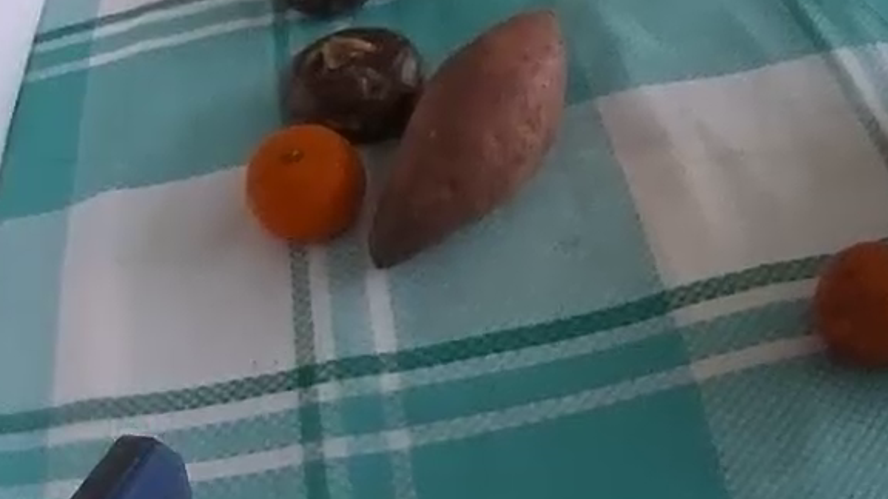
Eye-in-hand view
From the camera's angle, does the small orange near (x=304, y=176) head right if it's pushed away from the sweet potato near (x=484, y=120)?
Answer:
No.
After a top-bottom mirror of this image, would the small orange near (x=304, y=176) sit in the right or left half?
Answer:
Left.
